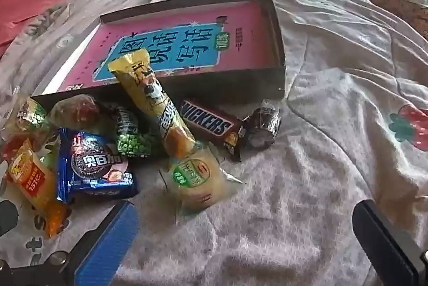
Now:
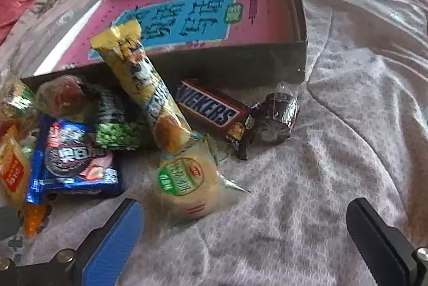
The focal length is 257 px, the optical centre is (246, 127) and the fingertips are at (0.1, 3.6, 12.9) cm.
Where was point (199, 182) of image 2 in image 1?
[207, 177]
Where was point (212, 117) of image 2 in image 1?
[211, 128]
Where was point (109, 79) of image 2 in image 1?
[122, 98]
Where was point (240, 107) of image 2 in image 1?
[233, 120]
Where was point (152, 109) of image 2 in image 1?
[164, 122]
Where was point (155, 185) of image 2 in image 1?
[169, 182]
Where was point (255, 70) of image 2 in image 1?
[243, 90]
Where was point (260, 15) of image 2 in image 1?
[245, 43]
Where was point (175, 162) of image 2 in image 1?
[186, 163]
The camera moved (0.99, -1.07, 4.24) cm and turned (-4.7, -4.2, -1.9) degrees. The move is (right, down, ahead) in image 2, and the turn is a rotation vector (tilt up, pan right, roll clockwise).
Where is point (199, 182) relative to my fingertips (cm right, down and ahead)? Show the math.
In image 1: (207, 177)
Lens distortion: small
Corrected for the turn = (207, 177) rotated by (4.7, 4.2, 1.9) degrees = (225, 154)
Disparity in y = 154 − 182 = -28 px
Pixels from centre = 154 − 127 = 27 px
Depth = (focal length × move down − pixels from centre × move ahead) / disparity = (257 × (-1.07) − 27 × 4.24) / (-28) = (-274.99 − 114.48) / (-28) = -389.47 / (-28) = 13.9 cm
Right of the camera = (x − centre x) × depth / focal length = (199 − 246) × 13.9 / 257 = -2.5 cm
Down from the camera = (y − centre y) × depth / focal length = (182 − 127) × 13.9 / 257 = 3.0 cm
Offset = (right, down, depth) − fingertips = (-2.5, 3.0, 13.9) − (0.1, 3.6, 12.9) = (-2.6, -0.6, 1.0) cm
Between the fingers? maybe
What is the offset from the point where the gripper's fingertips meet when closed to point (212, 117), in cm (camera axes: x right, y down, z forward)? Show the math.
In image 1: (211, 128)
Lens distortion: small
Corrected for the turn = (211, 128) rotated by (4.7, 4.2, 1.9) degrees = (230, 106)
Disparity in x = 230 − 212 = 18 px
Pixels from centre = 230 − 246 = -16 px
Depth = (focal length × move right − pixels from centre × move ahead) / disparity = (257 × 0.99 − (-16) × 4.24) / 18 = (254.43 − (-67.84)) / 18 = 322.27 / 18 = 17.9 cm
Right of the camera = (x − centre x) × depth / focal length = (212 − 246) × 17.9 / 257 = -2.4 cm
Down from the camera = (y − centre y) × depth / focal length = (117 − 127) × 17.9 / 257 = -0.7 cm
Offset = (right, down, depth) − fingertips = (-2.4, -0.7, 17.9) − (0.1, 3.6, 12.9) = (-2.5, -4.3, 5.0) cm
Between the fingers? no
